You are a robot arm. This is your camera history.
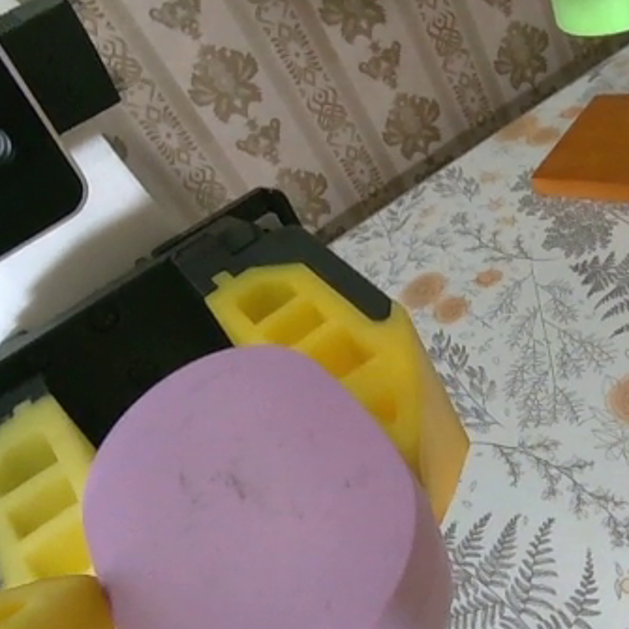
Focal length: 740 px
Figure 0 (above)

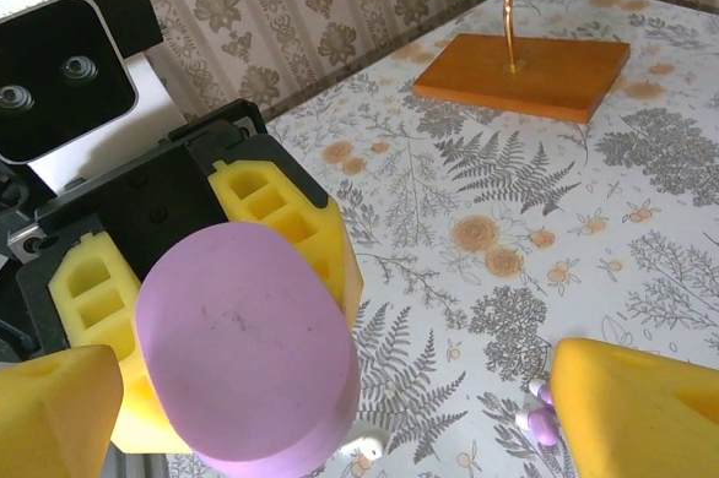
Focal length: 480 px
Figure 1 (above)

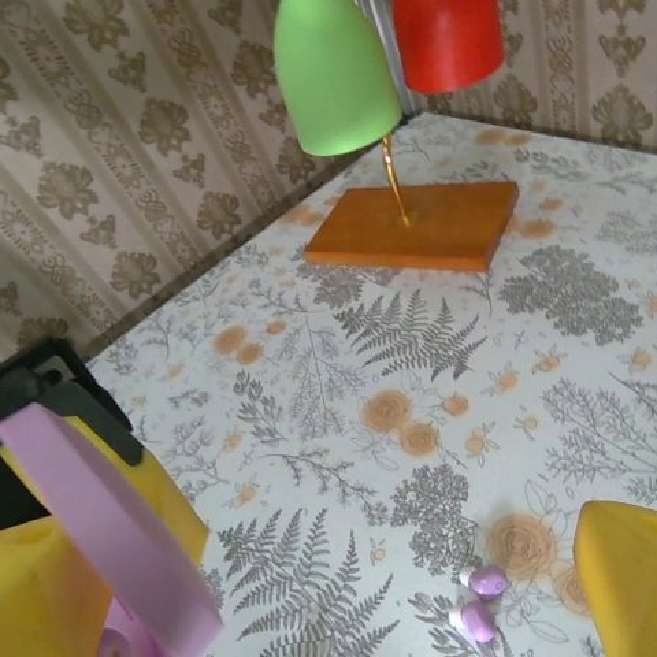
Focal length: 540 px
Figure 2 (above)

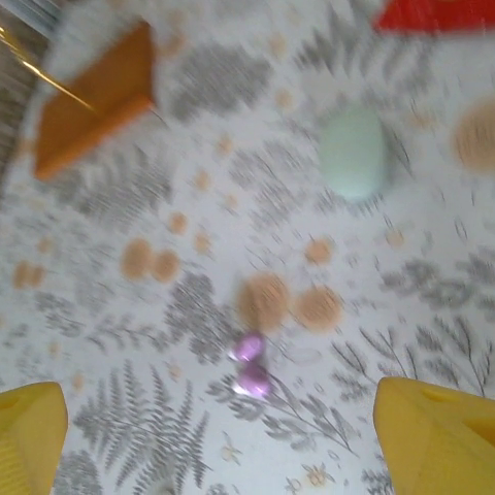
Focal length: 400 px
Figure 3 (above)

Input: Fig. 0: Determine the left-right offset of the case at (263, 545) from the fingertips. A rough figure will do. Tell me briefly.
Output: Something like 20 millimeters to the left.
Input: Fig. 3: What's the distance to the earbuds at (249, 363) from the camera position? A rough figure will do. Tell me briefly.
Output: I'd estimate 273 millimeters.
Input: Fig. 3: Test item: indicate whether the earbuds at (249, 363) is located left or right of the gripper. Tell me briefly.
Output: Right.
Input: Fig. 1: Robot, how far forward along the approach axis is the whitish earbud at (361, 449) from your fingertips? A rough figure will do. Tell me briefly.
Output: 152 millimeters from the fingertips.
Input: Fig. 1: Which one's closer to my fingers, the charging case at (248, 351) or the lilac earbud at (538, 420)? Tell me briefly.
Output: Closer one's the charging case.
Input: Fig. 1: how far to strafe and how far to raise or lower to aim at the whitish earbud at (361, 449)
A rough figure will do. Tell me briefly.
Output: Approximately 22 millimeters to the right and 236 millimeters down.
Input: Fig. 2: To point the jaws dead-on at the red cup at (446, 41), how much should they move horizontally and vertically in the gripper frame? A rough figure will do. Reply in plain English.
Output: 80 millimeters to the right and 98 millimeters up to line up with the red cup at (446, 41).
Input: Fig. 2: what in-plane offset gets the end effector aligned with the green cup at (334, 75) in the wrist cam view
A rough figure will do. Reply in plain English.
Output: 3 millimeters to the left and 74 millimeters up, then it's aligned.
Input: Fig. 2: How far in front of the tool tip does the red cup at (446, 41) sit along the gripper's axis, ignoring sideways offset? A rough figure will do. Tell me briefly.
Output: About 374 millimeters along the axis.
